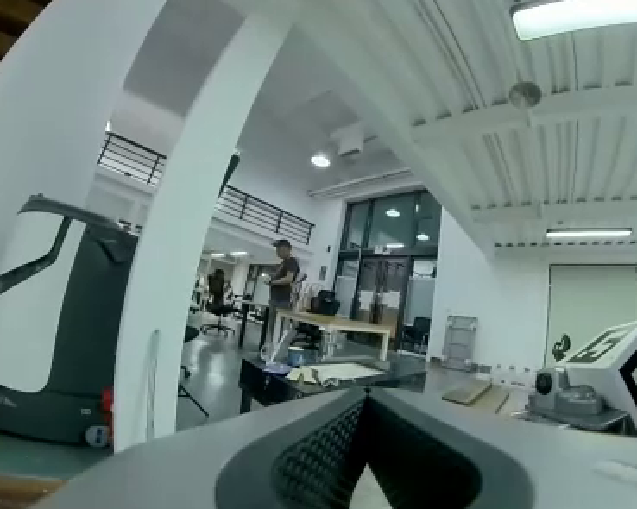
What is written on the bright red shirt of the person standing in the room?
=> The shirt is dark, not red.
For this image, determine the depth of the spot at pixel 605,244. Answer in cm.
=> 310 cm
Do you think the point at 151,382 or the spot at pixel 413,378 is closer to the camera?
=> the point at 151,382
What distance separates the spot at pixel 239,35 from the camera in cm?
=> 99 cm
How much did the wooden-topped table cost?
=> Can't tell from the photo.
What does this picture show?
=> A wide-angle view of a white, high-ceilinged workshop with a person in a cap standing near tables, a dark machine on the left, and a gripper in the foreground.
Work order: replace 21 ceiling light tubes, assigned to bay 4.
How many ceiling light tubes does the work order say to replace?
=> The work order says to replace 21 ceiling light tubes.
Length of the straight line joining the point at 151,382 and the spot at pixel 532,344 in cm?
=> 555 cm
